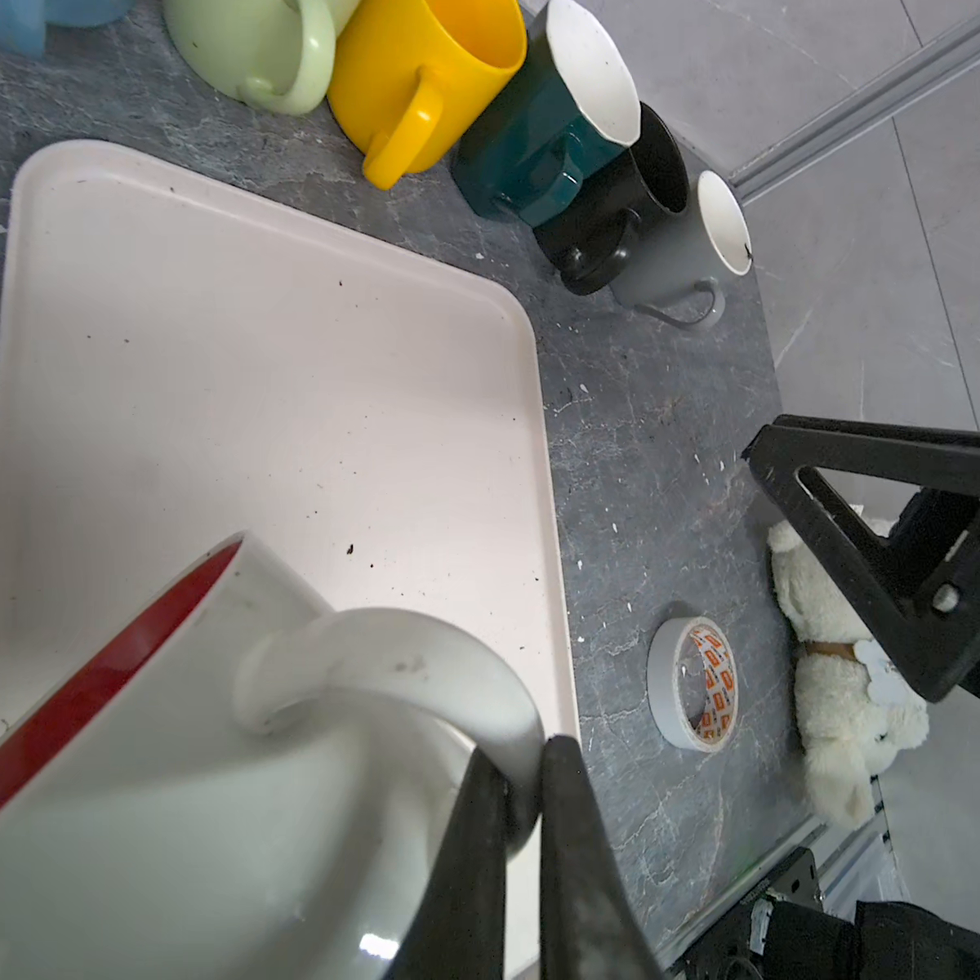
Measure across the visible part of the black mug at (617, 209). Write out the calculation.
Real size ≈ 13.0 cm
Edges: (561, 276), (676, 142)
Size in the image = √((676 − 561)² + (276 − 142)²) = 177 px
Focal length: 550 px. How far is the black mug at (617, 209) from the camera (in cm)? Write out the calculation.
Depth = focal length × real size ÷ size in the image = 550 × 13.0 ÷ 177 = 40.4 cm
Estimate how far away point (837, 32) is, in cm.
60.3
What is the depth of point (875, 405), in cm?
68.2
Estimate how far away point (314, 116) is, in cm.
32.1
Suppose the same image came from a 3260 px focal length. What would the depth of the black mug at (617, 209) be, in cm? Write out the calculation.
Depth = focal length × real size ÷ size in the image = 3260 × 13.0 ÷ 177 = 239.4 cm
